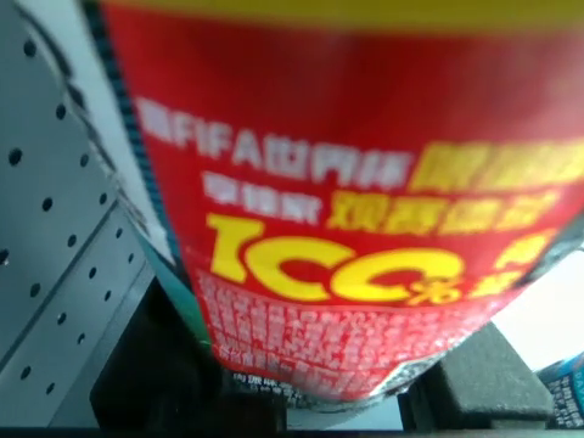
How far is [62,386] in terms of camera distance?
17.5cm

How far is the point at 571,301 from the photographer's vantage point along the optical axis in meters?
0.238

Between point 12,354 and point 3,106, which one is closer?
point 3,106

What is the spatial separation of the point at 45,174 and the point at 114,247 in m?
0.065

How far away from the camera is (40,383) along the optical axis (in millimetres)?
159

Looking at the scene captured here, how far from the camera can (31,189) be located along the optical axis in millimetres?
127

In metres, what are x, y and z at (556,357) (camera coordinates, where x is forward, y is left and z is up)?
(0.216, -0.137, -0.072)

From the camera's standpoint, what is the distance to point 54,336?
0.160 m

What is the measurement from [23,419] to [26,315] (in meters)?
0.050

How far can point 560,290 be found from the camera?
0.793 feet

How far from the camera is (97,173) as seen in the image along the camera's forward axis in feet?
0.526

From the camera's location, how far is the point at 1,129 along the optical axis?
0.111m

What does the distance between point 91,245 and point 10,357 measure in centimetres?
5.3

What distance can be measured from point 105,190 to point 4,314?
0.063 m

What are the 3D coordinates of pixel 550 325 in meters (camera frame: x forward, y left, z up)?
(0.227, -0.140, -0.058)

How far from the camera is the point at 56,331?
0.161 meters

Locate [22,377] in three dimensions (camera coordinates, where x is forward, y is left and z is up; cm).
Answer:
(14.8, 10.6, -6.2)

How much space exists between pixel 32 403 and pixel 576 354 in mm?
242

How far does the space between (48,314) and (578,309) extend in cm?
27.1
